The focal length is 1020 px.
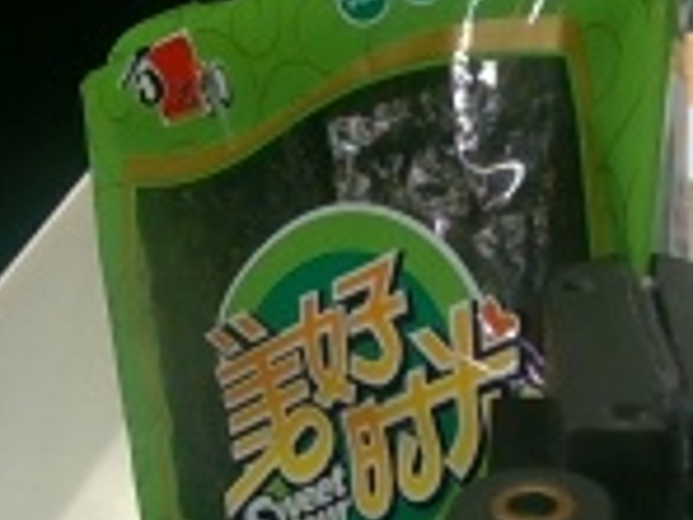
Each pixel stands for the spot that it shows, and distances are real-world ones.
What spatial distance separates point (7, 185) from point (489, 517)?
1.165 m

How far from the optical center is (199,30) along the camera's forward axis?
6.01 inches

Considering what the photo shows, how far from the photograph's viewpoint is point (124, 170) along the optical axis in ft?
0.548

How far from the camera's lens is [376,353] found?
0.430ft

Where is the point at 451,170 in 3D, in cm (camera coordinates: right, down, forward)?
(1.3, -1.1, 12.3)

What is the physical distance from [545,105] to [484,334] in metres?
0.028

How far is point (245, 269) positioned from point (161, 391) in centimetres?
2.7

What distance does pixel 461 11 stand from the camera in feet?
0.396

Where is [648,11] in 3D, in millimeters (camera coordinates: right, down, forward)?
(32, -27, 105)

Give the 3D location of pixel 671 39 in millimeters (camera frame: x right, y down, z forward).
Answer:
(35, -24, 105)

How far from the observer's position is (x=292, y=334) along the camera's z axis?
14.2 centimetres

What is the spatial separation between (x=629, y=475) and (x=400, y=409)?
2.13 inches

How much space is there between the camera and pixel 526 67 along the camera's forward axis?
0.116 meters

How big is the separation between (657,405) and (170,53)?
10.2 centimetres

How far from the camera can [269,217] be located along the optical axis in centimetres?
14.5

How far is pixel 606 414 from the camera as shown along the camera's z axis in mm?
77

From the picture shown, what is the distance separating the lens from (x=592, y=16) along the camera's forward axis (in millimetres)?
109

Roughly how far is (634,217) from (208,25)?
7.2 cm
